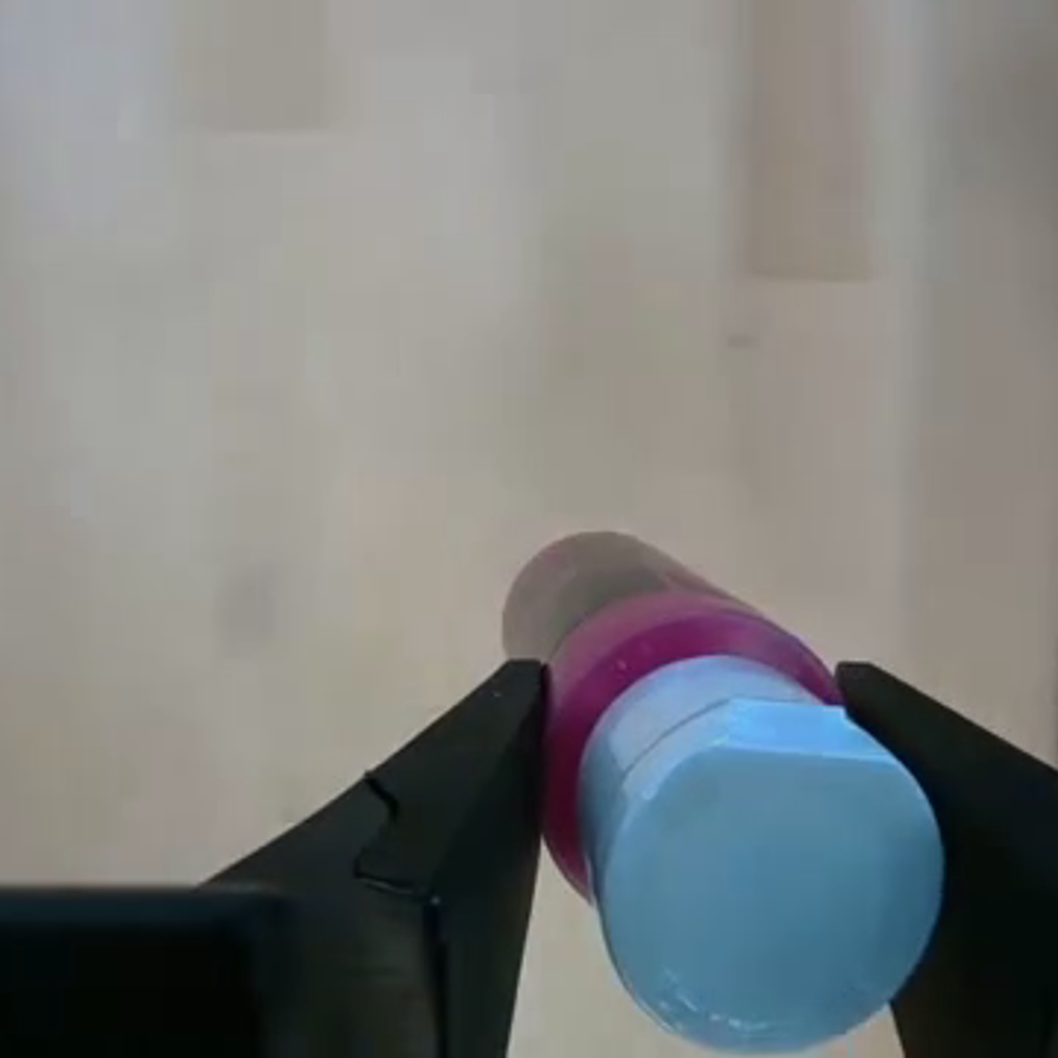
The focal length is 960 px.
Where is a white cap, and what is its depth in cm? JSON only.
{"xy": [759, 836], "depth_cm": 7.2}
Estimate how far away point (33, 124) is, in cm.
23.3
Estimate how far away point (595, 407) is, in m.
0.249
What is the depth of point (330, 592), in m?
0.262
